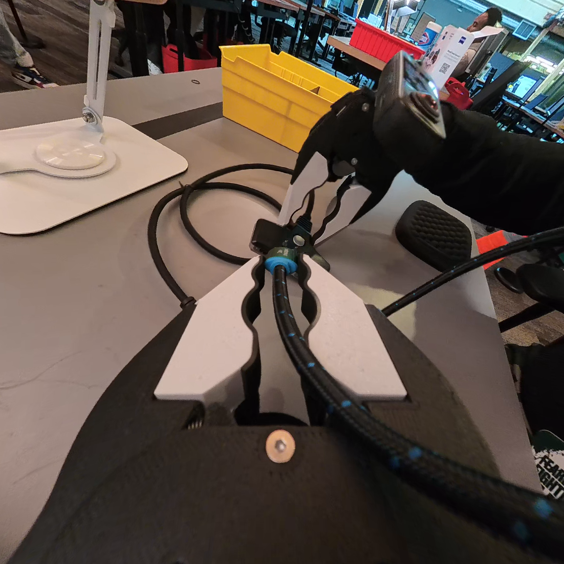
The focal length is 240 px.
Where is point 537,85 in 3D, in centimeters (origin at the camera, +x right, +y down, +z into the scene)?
(479.5, -368.8, 443.7)

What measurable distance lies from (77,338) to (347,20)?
7.152 m

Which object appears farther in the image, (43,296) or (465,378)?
(465,378)

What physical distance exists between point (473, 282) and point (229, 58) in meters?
0.571

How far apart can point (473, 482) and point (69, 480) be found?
0.255 feet

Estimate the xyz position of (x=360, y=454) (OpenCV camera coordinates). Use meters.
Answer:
(0.016, 0.035, 0.048)

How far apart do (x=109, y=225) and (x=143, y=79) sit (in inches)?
17.07

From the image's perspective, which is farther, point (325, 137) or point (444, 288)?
point (444, 288)

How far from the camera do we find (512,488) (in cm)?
4.0

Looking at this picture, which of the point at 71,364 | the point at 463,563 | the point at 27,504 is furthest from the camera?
the point at 71,364

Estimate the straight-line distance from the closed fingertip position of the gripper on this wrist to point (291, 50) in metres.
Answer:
5.477

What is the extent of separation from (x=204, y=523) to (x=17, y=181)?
35.5 centimetres

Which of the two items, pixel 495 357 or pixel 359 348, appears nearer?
pixel 359 348

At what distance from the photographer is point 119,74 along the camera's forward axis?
1.998m

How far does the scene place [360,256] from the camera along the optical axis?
0.336m

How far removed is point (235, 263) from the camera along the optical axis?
0.257 meters

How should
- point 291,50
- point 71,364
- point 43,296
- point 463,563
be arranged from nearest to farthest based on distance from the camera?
point 463,563, point 71,364, point 43,296, point 291,50

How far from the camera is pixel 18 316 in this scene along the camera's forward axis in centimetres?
17.5

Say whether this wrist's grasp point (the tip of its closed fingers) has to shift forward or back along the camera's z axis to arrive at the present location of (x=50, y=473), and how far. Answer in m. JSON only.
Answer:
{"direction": "back", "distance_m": 0.018}

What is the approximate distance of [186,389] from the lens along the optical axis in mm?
64

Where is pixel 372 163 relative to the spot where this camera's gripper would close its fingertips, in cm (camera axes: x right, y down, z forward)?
(8.7, -9.9, 7.8)

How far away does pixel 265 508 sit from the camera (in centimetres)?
4.1

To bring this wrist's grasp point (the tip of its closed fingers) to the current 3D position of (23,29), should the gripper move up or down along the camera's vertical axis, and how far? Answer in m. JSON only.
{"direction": "up", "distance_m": 1.976}

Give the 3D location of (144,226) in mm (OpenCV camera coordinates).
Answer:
(-150, -61, 258)

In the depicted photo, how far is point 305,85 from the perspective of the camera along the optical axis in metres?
0.550

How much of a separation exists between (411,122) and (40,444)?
0.948ft

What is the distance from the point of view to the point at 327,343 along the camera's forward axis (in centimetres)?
7.7
